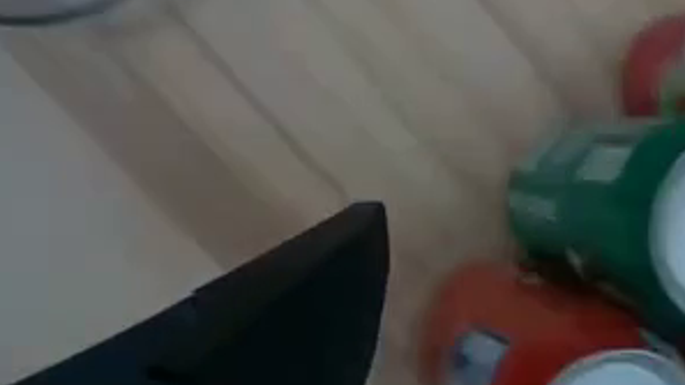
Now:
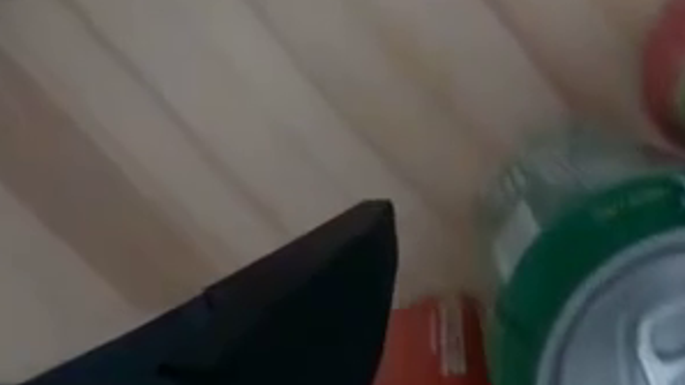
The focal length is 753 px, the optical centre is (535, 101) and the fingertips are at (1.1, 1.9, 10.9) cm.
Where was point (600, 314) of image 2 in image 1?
[684, 184]
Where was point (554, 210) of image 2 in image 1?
[639, 137]
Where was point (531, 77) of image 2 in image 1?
[541, 89]
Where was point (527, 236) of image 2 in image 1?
[620, 155]
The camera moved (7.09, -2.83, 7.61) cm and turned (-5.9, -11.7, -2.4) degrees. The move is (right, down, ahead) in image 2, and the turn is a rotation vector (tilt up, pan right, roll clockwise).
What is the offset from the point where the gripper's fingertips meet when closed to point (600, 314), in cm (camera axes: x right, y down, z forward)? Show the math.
Match in image 1: (684, 184)
Lens distortion: small
Corrected for the turn = (684, 184) rotated by (5.9, 11.7, 2.4) degrees = (849, 119)
Parallax in x = 849 - 600 = 249 px
Pixels from centre = 849 - 535 = 314 px
Depth = (focal length * move right - pixels from centre * move ahead) / parallax = (753 * 7.09 - 314 * 7.61) / 249 = (5338.77 - 2389.54) / 249 = 2949.23 / 249 = 11.8 cm
Right of the camera = (x - centre x) * depth / focal length = (600 - 535) * 11.8 / 753 = 1.0 cm
Down from the camera = (y - centre y) * depth / focal length = (314 - 101) * 11.8 / 753 = 3.3 cm
Offset = (right, down, depth) - fingertips = (1.0, 3.3, 11.8) - (1.1, 1.9, 10.9) = (-0.1, 1.4, 0.9) cm
Between the fingers? maybe
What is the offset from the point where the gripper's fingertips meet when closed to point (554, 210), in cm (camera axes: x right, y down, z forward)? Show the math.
Match in image 1: (639, 137)
Lens distortion: small
Corrected for the turn = (639, 137) rotated by (5.9, 11.7, 2.4) degrees = (803, 67)
Parallax in x = 803 - 554 = 249 px
Pixels from centre = 803 - 535 = 268 px
Depth = (focal length * move right - pixels from centre * move ahead) / parallax = (753 * 7.09 - 268 * 7.61) / 249 = (5338.77 - 2039.48) / 249 = 3299.29 / 249 = 13.3 cm
Right of the camera = (x - centre x) * depth / focal length = (554 - 535) * 13.3 / 753 = 0.3 cm
Down from the camera = (y - centre y) * depth / focal length = (210 - 101) * 13.3 / 753 = 1.9 cm
Offset = (right, down, depth) - fingertips = (0.3, 1.9, 13.3) - (1.1, 1.9, 10.9) = (-0.8, 0.0, 2.4) cm
Between the fingers? no
